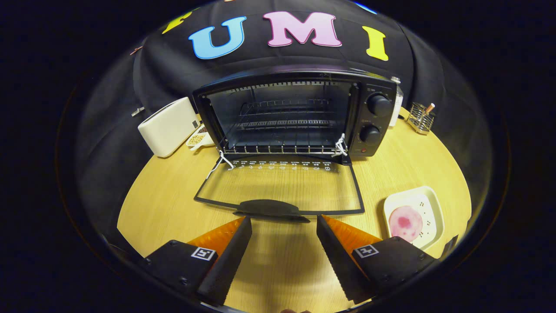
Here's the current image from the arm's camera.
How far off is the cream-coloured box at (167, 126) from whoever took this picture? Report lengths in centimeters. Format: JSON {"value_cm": 31.7}
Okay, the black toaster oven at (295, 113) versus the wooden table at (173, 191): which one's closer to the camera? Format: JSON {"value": "wooden table"}
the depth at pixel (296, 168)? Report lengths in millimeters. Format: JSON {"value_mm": 283}
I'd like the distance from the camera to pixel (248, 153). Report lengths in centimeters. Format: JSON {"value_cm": 25.9}
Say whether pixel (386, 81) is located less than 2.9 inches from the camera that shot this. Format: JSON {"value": false}
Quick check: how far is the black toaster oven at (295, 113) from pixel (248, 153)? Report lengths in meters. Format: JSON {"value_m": 0.188}
